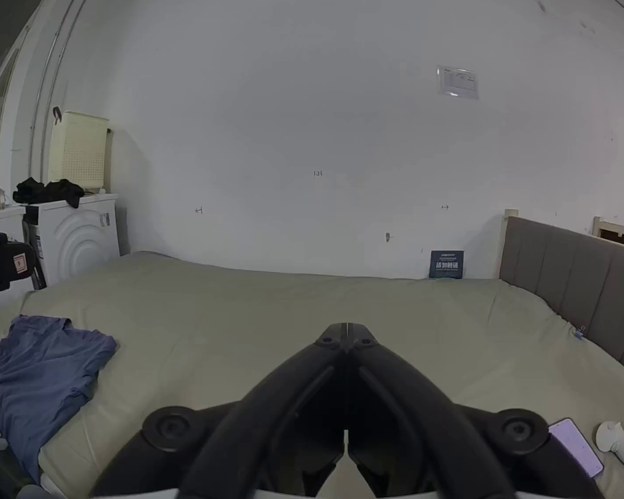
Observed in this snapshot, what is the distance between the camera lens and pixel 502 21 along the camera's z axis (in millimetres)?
690

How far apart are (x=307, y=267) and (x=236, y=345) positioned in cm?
65.6

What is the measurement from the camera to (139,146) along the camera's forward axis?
1237mm

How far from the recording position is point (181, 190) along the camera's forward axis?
1249mm

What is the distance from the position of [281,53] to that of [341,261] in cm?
108.8

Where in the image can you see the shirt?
[42,369]

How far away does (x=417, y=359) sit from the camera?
54.0cm

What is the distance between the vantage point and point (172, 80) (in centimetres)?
110.6

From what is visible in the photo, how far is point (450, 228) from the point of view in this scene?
41.99 inches

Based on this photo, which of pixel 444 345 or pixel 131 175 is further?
pixel 131 175

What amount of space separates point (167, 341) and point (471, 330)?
2.776 ft

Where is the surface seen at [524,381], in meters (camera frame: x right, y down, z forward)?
(0.450, 0.320, 0.372)

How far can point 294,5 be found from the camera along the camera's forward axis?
35.26 inches

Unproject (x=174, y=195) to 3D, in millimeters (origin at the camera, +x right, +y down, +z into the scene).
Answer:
(-782, -277, 1263)

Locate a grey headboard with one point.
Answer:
(615,304)

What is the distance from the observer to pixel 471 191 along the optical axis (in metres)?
1.004

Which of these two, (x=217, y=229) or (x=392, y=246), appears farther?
(x=217, y=229)

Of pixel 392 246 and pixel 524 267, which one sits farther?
pixel 392 246

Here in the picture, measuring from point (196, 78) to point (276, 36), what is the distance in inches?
19.46
